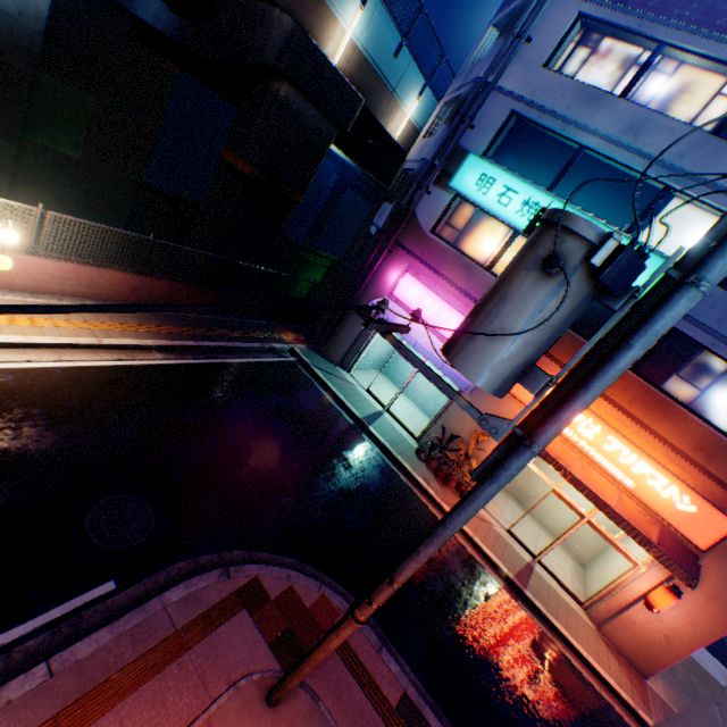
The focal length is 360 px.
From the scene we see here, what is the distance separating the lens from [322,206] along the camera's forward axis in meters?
58.8

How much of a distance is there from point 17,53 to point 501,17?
59.9ft

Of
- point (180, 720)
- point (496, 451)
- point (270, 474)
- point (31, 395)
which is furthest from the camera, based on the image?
point (270, 474)

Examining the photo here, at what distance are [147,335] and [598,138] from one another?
14.7 metres

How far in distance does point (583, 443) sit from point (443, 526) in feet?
32.3

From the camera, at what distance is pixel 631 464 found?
10930 mm

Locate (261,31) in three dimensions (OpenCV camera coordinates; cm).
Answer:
(-309, -1010, 1105)

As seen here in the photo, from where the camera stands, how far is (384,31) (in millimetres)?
13406

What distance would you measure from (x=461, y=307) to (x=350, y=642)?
10.9 m

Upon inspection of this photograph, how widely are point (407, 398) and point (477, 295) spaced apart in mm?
6780

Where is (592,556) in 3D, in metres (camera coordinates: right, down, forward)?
(9.00, 7.57, 14.29)

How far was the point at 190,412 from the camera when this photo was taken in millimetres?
9266

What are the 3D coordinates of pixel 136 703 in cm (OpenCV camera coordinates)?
(-283, 425, 454)

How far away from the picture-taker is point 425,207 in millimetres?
13898

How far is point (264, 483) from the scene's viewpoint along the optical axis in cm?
880

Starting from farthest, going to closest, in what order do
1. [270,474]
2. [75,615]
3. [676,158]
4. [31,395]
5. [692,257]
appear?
1. [676,158]
2. [270,474]
3. [31,395]
4. [75,615]
5. [692,257]

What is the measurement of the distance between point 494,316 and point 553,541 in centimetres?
1234

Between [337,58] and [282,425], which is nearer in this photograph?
[282,425]

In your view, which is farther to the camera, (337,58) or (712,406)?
(337,58)

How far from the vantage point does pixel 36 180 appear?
59.3ft

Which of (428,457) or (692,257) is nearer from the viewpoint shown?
(692,257)

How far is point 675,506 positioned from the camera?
10430 millimetres

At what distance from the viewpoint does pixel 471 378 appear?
11.1 ft
